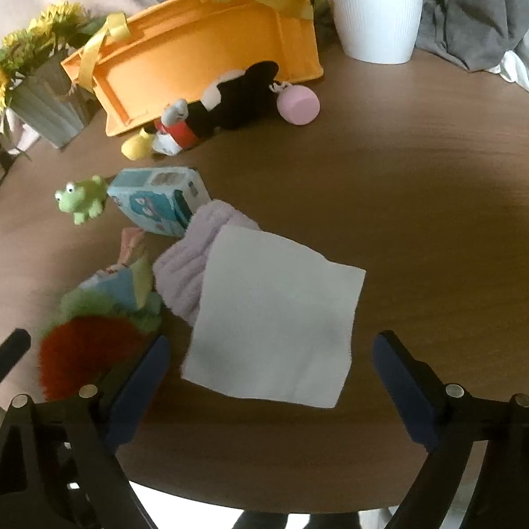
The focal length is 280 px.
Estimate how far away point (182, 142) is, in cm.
23.6
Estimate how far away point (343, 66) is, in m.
0.293
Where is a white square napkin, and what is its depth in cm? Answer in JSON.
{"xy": [275, 323], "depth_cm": 11.3}
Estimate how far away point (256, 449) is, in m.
0.124
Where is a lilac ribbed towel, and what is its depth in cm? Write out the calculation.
Pixel: (195, 261)
Edges: (165, 305), (233, 207)
Apparent span = sqrt((233 - 165)**2 + (305 - 207)**2) = 119 px
Actual span ~ 5.5 cm
Distance = focal length * actual span / apparent span = 280 * 5.5 / 119 = 12.9 cm
